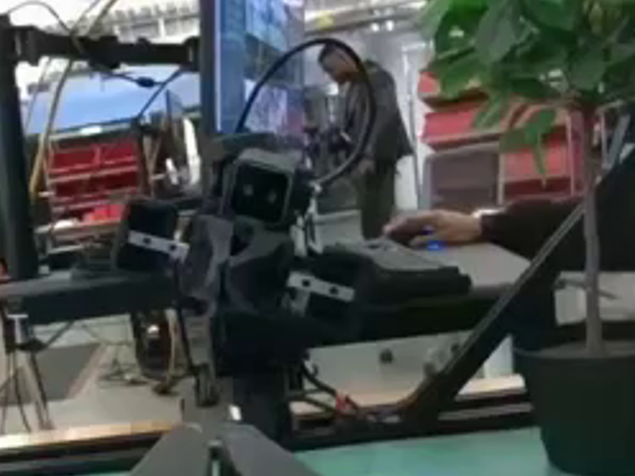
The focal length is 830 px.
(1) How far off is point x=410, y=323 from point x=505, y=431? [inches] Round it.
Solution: Approx. 16 inches.
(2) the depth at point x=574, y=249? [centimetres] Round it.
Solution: Approx. 77 centimetres.
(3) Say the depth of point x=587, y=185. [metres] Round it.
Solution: Approx. 0.68 metres.
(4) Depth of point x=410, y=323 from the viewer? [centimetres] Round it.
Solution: Approx. 116 centimetres.
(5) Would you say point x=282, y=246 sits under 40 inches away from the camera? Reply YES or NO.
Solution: YES.
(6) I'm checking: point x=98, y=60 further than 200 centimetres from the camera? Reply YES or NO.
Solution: NO.
